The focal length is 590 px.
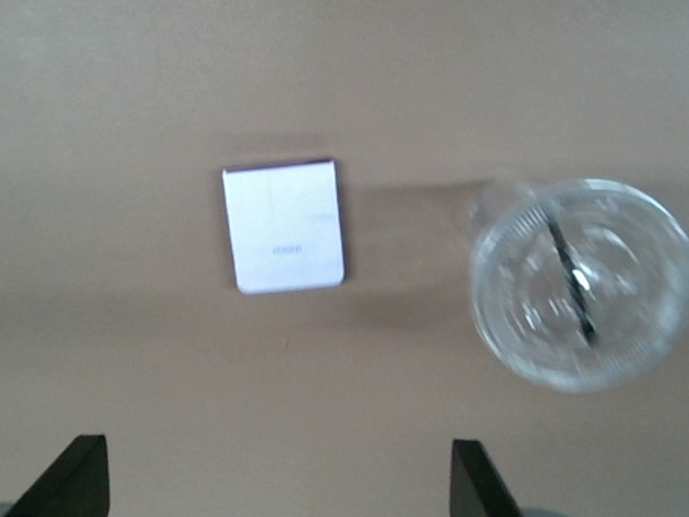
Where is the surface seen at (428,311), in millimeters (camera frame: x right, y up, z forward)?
(60, -38, 425)

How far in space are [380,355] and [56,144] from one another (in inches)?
10.69

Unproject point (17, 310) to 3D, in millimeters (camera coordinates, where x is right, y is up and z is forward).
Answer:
(-242, -38, 424)

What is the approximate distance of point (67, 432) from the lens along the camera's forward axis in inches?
17.80

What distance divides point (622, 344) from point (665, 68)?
20.7cm

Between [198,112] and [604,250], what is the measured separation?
0.26 metres

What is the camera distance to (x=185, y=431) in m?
0.45

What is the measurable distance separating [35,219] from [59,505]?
335 millimetres

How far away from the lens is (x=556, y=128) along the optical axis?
390mm

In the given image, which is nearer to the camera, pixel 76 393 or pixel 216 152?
pixel 216 152

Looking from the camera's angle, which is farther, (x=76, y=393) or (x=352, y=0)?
(x=76, y=393)

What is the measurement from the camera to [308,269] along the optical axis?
402mm

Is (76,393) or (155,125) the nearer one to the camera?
(155,125)

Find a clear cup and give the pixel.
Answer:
(582,284)

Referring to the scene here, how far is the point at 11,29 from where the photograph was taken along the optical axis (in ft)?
1.22

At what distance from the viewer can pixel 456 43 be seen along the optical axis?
37.5cm

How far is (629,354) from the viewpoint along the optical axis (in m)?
0.28

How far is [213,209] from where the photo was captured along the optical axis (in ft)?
1.33
